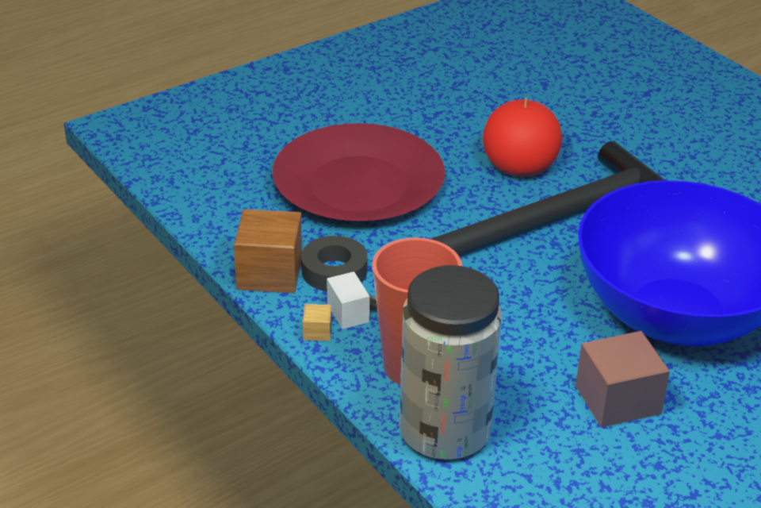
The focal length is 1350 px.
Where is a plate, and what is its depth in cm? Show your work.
Position in the image: (358, 171)
Edge pixels: (273, 171), (444, 171)
Size in the image = 444 - 273 = 171 px
Physical size ~ 17.5 cm
Distance = focal length * physical size / size in the image = 1350 * 17.5 / 171 = 138.2 cm
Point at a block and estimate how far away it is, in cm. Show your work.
Position in the image: (317, 322)
Edge pixels: (317, 305), (317, 340)
Size in the image = 340 - 305 = 35 px
Physical size ~ 3.1 cm
Distance = focal length * physical size / size in the image = 1350 * 3.1 / 35 = 119.6 cm
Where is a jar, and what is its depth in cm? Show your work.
Position in the image: (449, 361)
Edge pixels: (446, 458), (454, 265)
Size in the image = sqrt((454 - 446)**2 + (458 - 265)**2) = 193 px
Physical size ~ 15.8 cm
Distance = focal length * physical size / size in the image = 1350 * 15.8 / 193 = 110.5 cm
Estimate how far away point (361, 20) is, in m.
2.97
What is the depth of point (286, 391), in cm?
204.1
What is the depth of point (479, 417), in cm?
107.1
